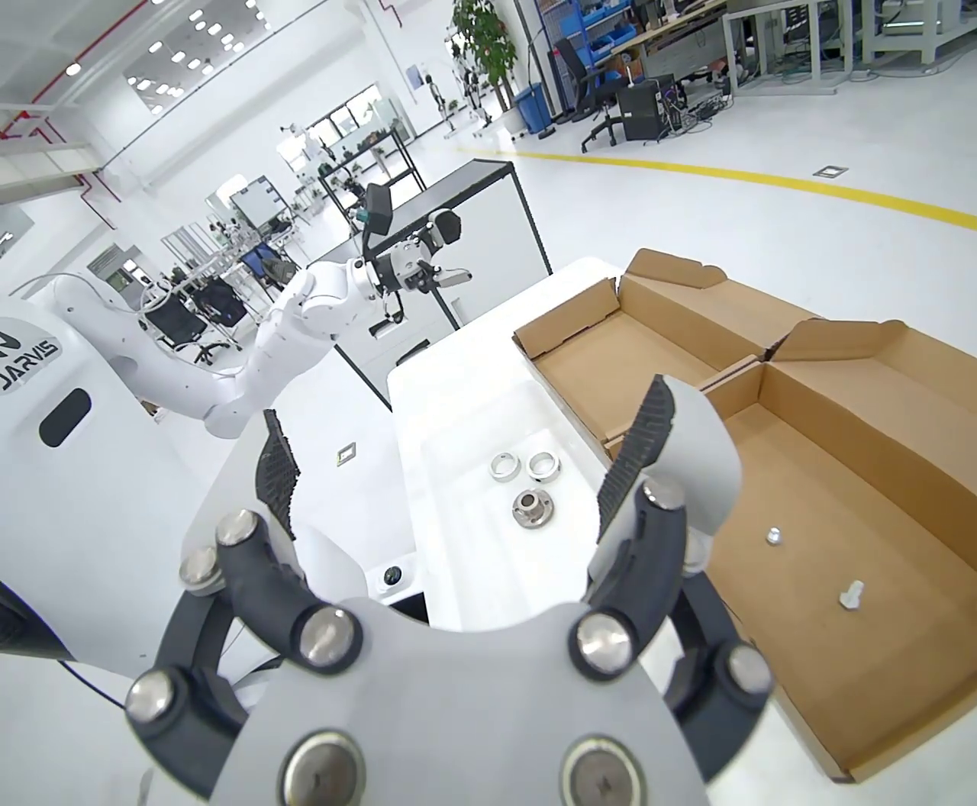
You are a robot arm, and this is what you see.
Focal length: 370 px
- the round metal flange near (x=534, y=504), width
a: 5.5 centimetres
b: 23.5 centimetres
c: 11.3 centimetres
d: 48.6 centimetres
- a
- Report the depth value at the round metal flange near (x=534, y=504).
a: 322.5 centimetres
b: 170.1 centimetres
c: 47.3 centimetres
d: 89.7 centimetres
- c
